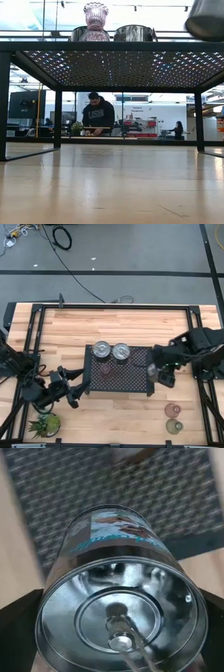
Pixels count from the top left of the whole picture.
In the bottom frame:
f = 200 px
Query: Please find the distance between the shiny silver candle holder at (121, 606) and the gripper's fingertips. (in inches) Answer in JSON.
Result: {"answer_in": 0.9}
